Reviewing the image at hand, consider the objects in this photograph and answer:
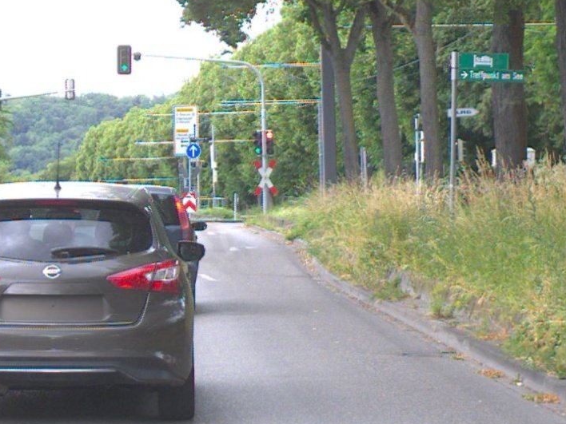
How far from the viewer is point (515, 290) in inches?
1045

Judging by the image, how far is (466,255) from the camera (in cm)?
3007

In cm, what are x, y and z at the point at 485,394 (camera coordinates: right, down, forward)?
(146, 131, 1975)

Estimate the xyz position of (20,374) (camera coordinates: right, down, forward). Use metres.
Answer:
(-1.57, 0.96, 16.30)

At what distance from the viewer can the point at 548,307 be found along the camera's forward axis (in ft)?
79.3

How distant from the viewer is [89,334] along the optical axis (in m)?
16.4

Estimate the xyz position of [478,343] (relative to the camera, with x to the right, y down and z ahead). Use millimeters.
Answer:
(1784, 1197, 25147)

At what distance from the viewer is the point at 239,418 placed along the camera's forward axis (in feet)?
58.6

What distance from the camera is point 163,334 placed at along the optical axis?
1652cm

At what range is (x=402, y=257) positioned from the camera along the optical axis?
37.0m

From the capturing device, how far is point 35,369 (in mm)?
16320

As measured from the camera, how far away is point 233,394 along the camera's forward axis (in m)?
19.8
